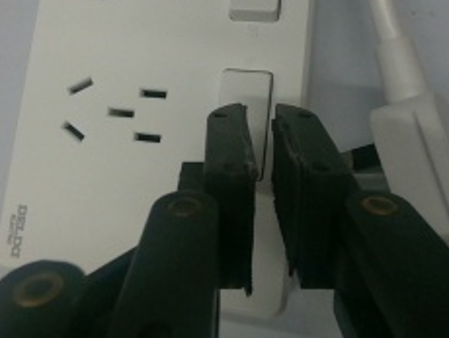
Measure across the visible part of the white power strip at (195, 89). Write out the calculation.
Physical size ≈ 8.4 cm
Edge pixels: (27, 72), (303, 100)
Apparent size = √((303 − 27)² + (100 − 72)²) = 277 px
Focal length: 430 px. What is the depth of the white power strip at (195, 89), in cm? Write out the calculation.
Distance from the camera = focal length × physical size ÷ apparent size = 430 × 8.4 ÷ 277 = 13.0 cm
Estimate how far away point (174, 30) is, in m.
0.123
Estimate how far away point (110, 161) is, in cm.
12.1
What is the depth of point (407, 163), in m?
0.099
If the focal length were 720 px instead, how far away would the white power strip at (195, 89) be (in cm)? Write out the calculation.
Distance from the camera = focal length × physical size ÷ apparent size = 720 × 8.4 ÷ 277 = 21.8 cm
